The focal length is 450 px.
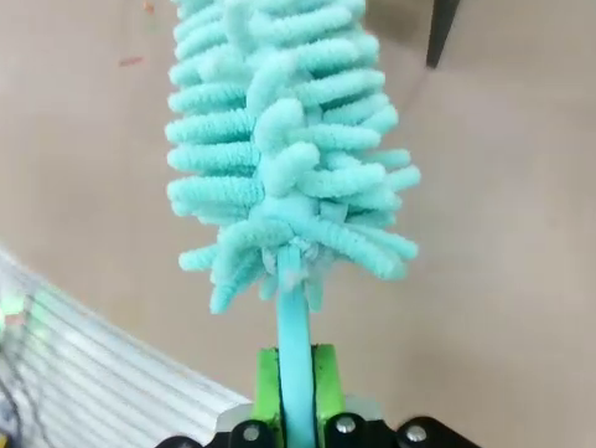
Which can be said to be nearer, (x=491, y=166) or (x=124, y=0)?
(x=491, y=166)

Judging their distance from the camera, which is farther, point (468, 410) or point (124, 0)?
point (124, 0)

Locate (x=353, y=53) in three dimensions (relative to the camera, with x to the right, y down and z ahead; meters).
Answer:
(0.015, -0.046, 0.114)

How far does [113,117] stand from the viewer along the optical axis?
49.3 centimetres

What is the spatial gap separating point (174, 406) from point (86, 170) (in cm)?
36.0

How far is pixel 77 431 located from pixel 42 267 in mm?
329

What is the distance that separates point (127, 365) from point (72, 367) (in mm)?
115

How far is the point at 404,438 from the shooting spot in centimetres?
9.3

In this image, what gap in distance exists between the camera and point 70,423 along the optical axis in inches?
25.21

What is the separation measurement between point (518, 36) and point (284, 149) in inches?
16.41

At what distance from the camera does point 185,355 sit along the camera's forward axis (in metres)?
0.456

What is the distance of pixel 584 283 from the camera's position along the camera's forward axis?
1.238 feet

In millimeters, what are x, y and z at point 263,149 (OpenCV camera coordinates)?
(-9, -19, 112)

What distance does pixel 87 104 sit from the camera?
1.653 feet

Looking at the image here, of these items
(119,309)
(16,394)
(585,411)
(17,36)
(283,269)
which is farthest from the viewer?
(16,394)

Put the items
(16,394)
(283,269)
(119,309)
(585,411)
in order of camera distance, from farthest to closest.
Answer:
(16,394), (119,309), (585,411), (283,269)

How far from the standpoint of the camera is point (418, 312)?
0.411 m

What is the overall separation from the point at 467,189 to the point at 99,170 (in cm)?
40.8

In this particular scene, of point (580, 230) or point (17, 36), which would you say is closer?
point (580, 230)

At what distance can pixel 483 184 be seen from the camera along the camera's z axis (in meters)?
0.405

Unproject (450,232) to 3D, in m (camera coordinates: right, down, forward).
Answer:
(0.145, 0.008, 0.409)

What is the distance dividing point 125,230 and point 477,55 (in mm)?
425

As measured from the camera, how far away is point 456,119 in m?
0.413
